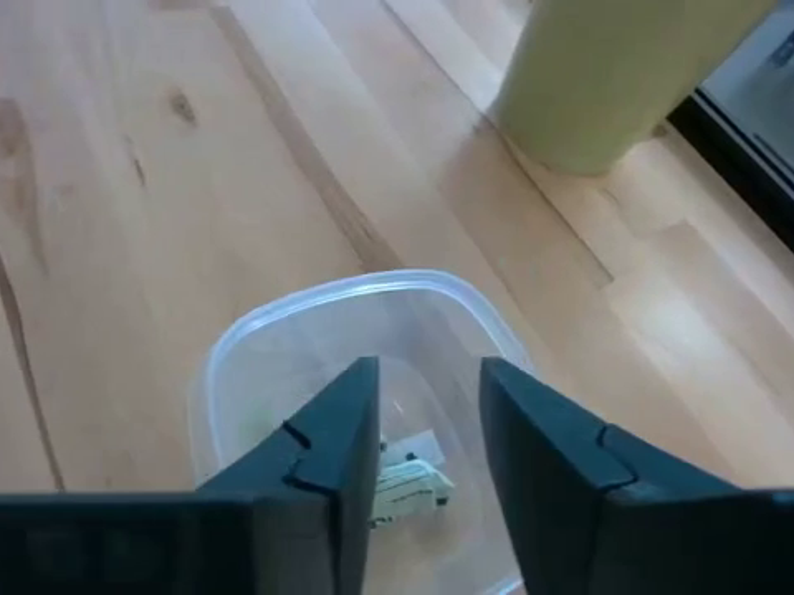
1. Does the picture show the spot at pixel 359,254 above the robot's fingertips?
yes
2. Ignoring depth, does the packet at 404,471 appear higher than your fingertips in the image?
no
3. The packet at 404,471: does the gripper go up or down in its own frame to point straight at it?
down
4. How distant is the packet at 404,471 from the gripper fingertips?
approximately 7 cm
